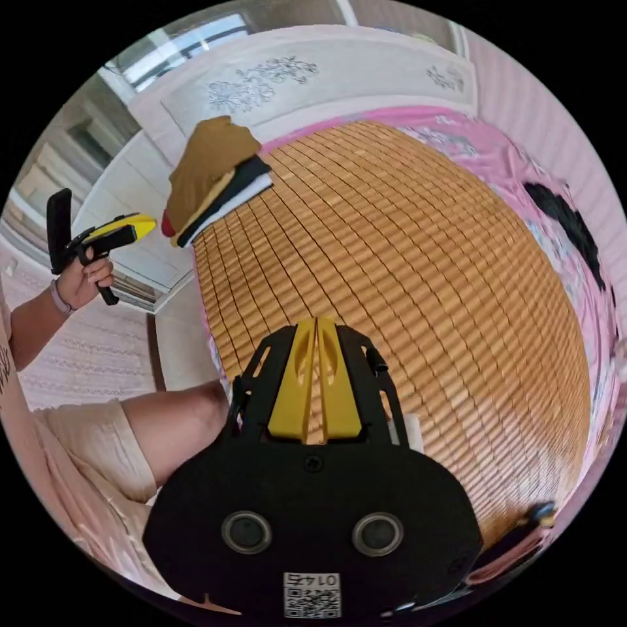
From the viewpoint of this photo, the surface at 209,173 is 12.8 in away.
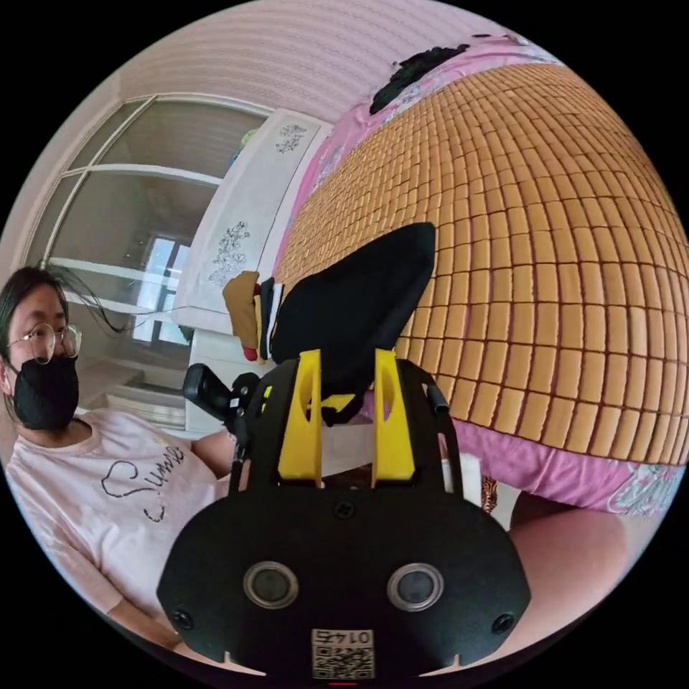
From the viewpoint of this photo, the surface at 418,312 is 10.2 in away.
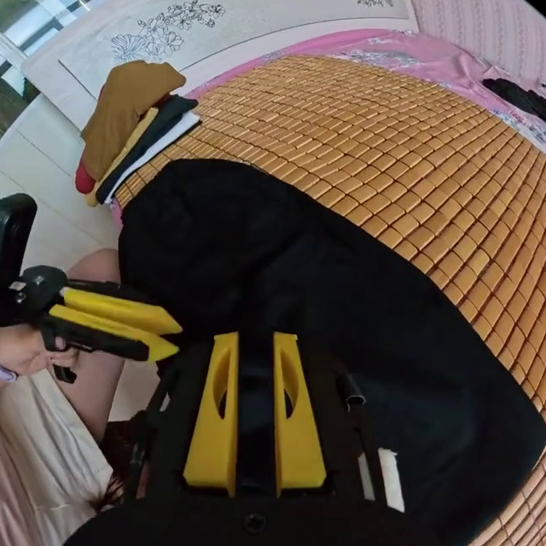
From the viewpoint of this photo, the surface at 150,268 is 12.6 in away.
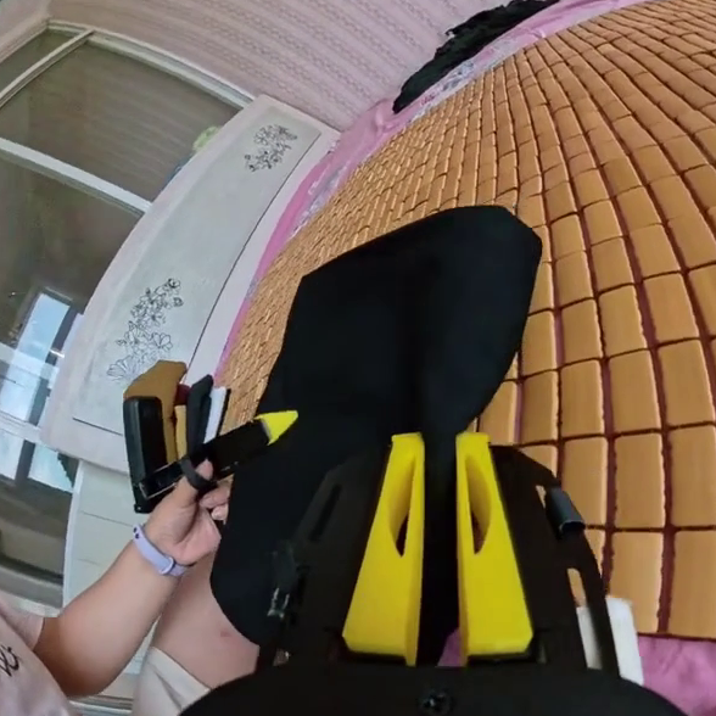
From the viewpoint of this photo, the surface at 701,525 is 2.8 in away.
